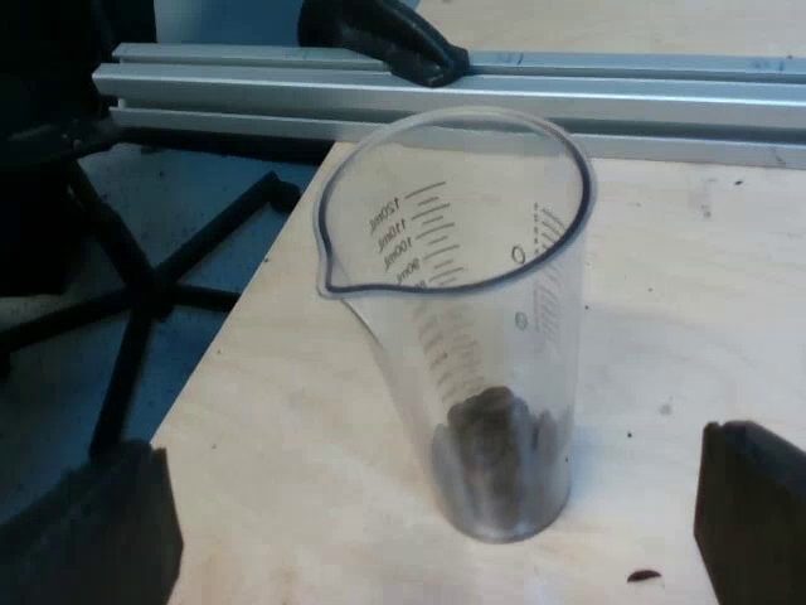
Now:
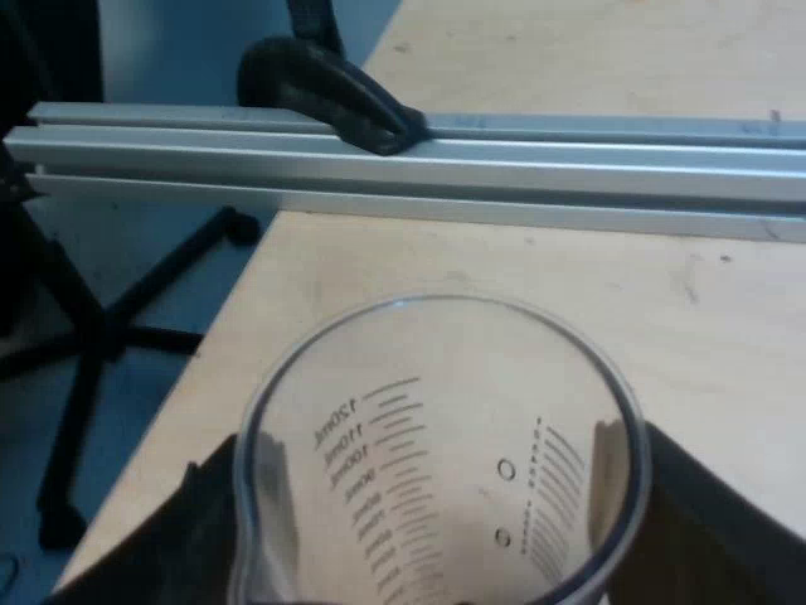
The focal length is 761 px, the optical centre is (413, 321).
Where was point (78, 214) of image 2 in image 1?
[128, 180]
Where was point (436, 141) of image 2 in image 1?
[478, 76]
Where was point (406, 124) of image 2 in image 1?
[452, 59]
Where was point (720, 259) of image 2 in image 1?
[735, 183]
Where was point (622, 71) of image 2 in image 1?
[653, 19]
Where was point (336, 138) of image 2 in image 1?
[388, 73]
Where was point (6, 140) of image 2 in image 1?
[94, 75]
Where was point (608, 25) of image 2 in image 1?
out of view
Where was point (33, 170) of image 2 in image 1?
[116, 104]
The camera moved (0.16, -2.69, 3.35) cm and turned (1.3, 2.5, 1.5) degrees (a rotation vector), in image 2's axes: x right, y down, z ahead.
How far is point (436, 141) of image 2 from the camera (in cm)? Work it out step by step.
Match in image 1: (478, 76)
Lens distortion: small
Corrected for the turn = (478, 76) rotated by (-1.3, -2.5, -1.5) degrees = (438, 94)
Parallax in y = 94 - 141 = -47 px
Pixels from centre = 94 - 321 = -227 px
Depth = (focal length · move down - pixels from centre · move ahead) / parallax = (761 · (-2.69) - (-227) · 3.35) / (-47) = (-2047.09 - (-760.45)) / (-47) = -1286.64 / (-47) = 27.4 cm
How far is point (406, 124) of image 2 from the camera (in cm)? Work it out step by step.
Match in image 1: (452, 59)
Lens distortion: small
Corrected for the turn = (452, 59) rotated by (-1.3, -2.5, -1.5) degrees = (412, 78)
Parallax in y = 78 - 124 = -46 px
Pixels from centre = 78 - 321 = -243 px
Depth = (focal length · move down - pixels from centre · move ahead) / parallax = (761 · (-2.69) - (-243) · 3.35) / (-46) = (-2047.09 - (-814.05)) / (-46) = -1233.04 / (-46) = 26.8 cm
